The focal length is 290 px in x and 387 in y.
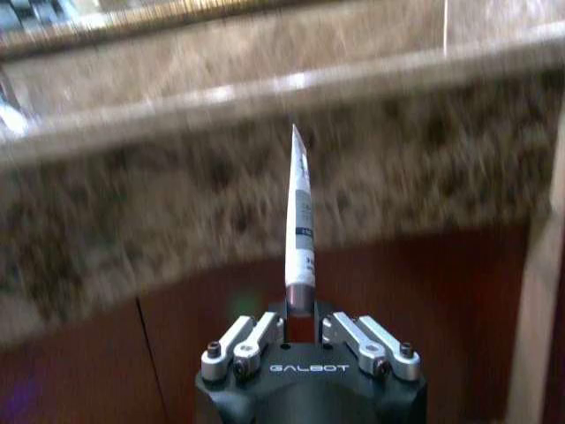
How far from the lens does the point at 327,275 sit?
1.562 ft

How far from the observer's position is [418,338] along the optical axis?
1.705ft

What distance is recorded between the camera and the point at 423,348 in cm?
52.7

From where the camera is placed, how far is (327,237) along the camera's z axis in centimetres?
46.3

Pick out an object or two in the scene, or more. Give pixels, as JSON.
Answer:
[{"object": "white tube", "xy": [299, 221]}]

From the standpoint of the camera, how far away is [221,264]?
0.497 meters

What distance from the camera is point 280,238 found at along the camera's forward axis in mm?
463

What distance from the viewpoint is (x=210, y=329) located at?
1.733 feet
